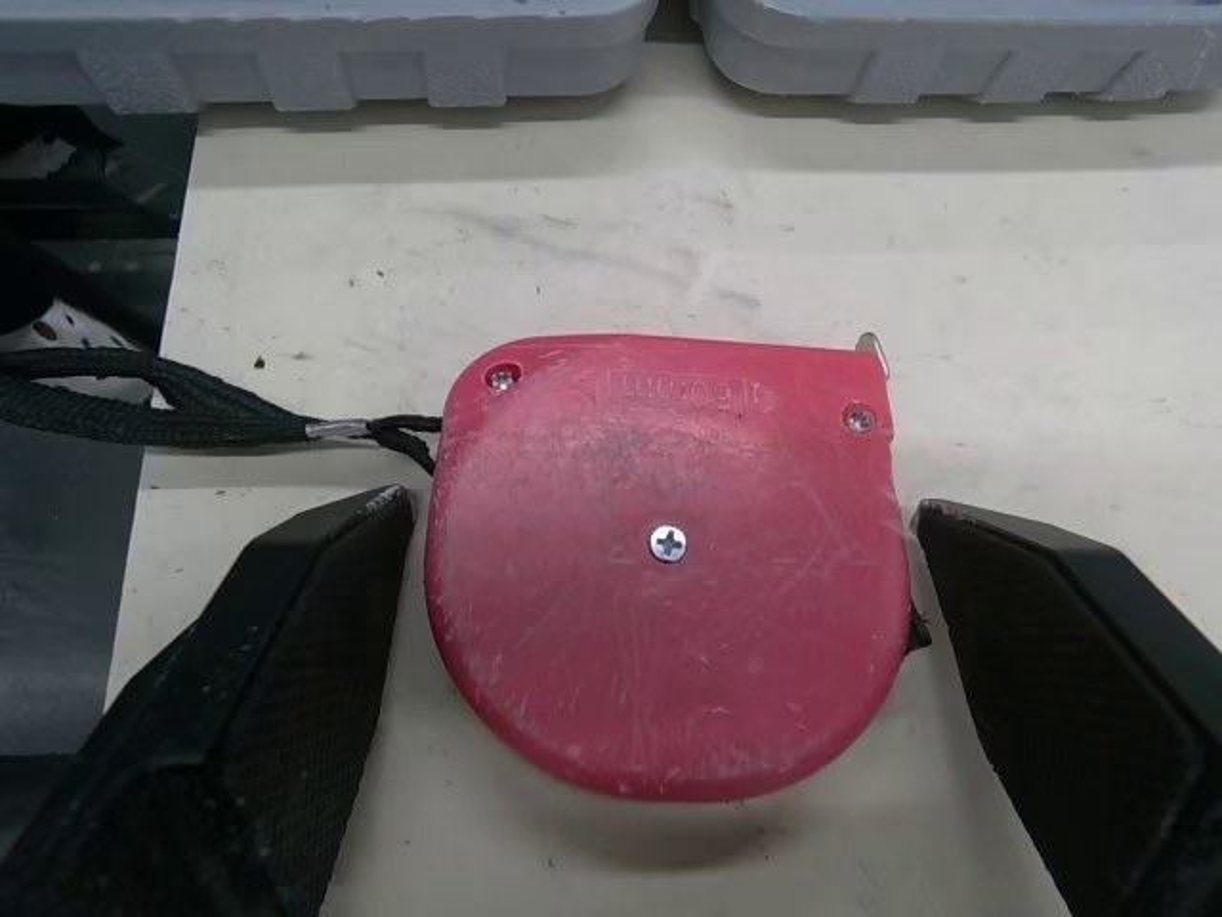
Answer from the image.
For the red tape measure, the width is 0.054 meters.
